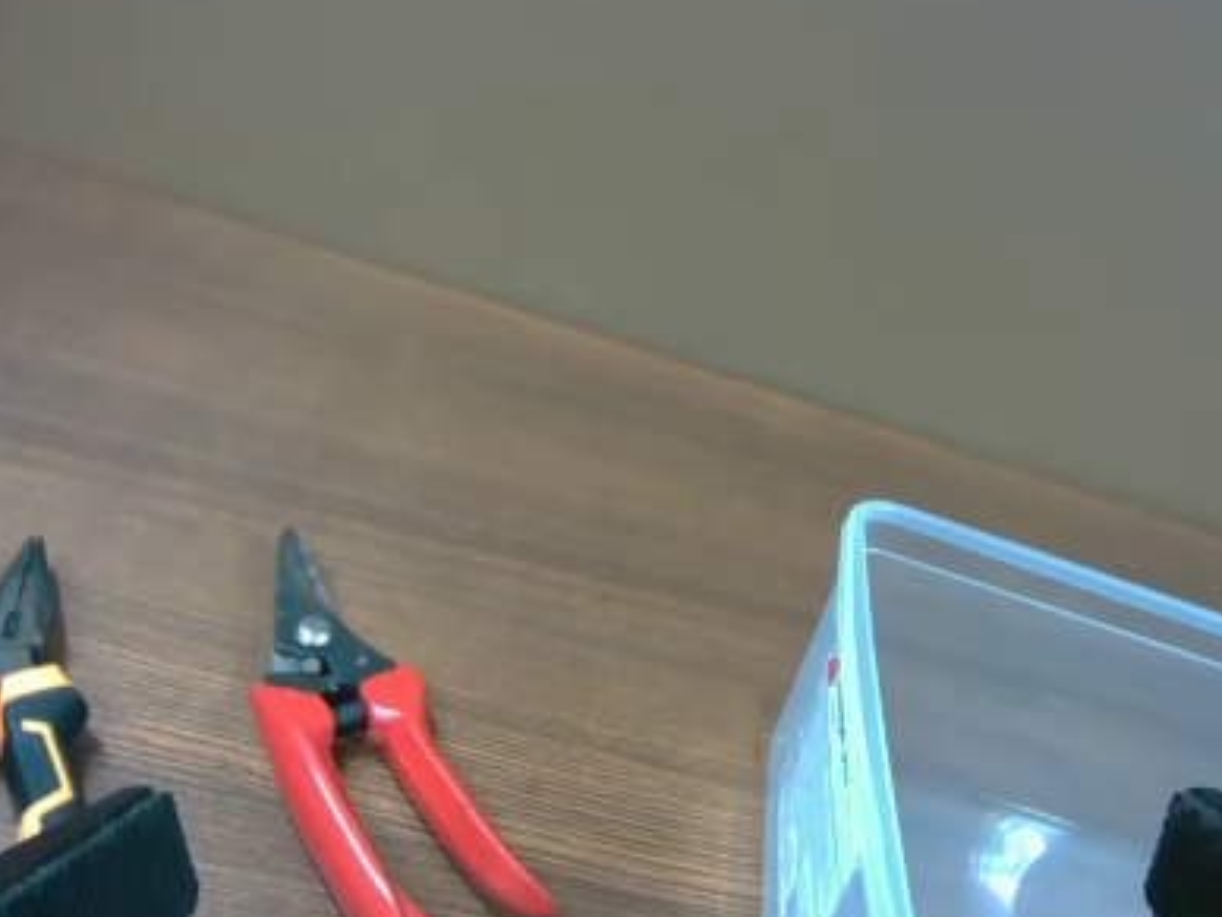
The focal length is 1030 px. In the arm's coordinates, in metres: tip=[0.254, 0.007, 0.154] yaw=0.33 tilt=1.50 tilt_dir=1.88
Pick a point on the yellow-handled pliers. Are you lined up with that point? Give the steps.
Yellow-handled pliers: pixel (1, 697)
Spot straight below the gripper: below the image
Offset right in the image ≈ -0.131 m
Offset up in the image ≈ 0.129 m
Image right, in the arm's axes = (cos(yaw), sin(yaw)) = (cos(0.33), sin(0.33)) = (0.946, 0.324)
Image up, in the arm's axes = (-sin(yaw), cos(yaw)) = (-0.324, 0.946)
Move = offset right * image right + offset up * image up = -0.131 * (0.946, 0.324) + 0.129 * (-0.324, 0.946) = (-0.166, 0.080) m
Goal = tip + move = (0.254, 0.007) + (-0.166, 0.080) = (0.088, 0.087) m
Length of the move = sqrt((-0.166)^2 + 0.080^2) = 0.184 m
Lined up (within 0.02 m)? 0.184 >= 0.02, so no
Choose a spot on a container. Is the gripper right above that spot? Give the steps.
Container: pixel (1025, 694)
Spot straight below the gripper: below the image
Offset right in the image ≈ 0.164 m
Offset up in the image ≈ 0.199 m
Image right, in the arm's axes = (cos(yaw), sin(yaw)) = (cos(0.33), sin(0.33)) = (0.946, 0.324)
Image up, in the arm's axes = (-sin(yaw), cos(yaw)) = (-0.324, 0.946)
Move = offset right * image right + offset up * image up = 0.164 * (0.946, 0.324) + 0.199 * (-0.324, 0.946) = (0.091, 0.241) m
Goal = tip + move = (0.254, 0.007) + (0.091, 0.241) = (0.345, 0.248) m
Length of the move = sqrt(0.091^2 + 0.241^2) = 0.258 m
Lined up (within 0.02 m)? 0.258 >= 0.02, so no
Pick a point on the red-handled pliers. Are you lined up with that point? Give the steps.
Red-handled pliers: pixel (338, 691)
Spot straight below the gripper: below the image
Offset right in the image ≈ -0.054 m
Offset up in the image ≈ 0.167 m
Image right, in the arm's axes = (cos(yaw), sin(yaw)) = (cos(0.33), sin(0.33)) = (0.946, 0.324)
Image up, in the arm's axes = (-sin(yaw), cos(yaw)) = (-0.324, 0.946)
Move = offset right * image right + offset up * image up = -0.054 * (0.946, 0.324) + 0.167 * (-0.324, 0.946) = (-0.105, 0.140) m
Goal = tip + move = (0.254, 0.007) + (-0.105, 0.140) = (0.149, 0.147) m
Length of the move = sqrt((-0.105)^2 + 0.140^2) = 0.175 m
Lined up (within 0.02 m)? 0.175 >= 0.02, so no
